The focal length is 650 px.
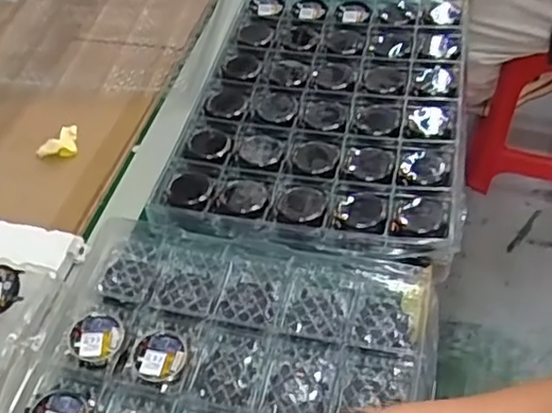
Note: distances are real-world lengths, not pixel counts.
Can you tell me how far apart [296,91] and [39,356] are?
40.9 centimetres

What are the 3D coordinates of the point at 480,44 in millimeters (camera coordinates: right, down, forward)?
(394, -313, 1259)

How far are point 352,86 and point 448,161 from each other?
6.32 inches

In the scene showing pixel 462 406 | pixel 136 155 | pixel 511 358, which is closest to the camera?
pixel 462 406

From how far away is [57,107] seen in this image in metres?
0.80

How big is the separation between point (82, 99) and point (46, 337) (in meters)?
0.35

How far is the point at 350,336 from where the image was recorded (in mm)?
532

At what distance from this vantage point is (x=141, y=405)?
51.6cm

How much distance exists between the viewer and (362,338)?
529 millimetres

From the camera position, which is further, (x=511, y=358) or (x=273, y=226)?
(x=511, y=358)

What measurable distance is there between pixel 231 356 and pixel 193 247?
113 millimetres

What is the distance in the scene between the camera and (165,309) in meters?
0.56

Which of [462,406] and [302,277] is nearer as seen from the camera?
[462,406]

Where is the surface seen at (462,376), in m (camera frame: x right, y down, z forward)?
(0.380, 0.347, 1.328)

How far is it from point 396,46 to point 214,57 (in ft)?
0.74

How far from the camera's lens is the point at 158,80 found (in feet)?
2.71

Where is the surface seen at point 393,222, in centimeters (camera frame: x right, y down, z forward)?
(11.2, 1.5, 62.2)

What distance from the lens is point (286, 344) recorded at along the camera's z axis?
0.54m

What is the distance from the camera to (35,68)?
83.5 cm

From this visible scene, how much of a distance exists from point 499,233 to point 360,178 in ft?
3.17

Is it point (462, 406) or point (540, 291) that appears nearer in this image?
point (462, 406)

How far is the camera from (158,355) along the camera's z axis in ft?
1.75

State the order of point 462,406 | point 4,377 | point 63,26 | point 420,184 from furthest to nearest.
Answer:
point 63,26, point 420,184, point 4,377, point 462,406
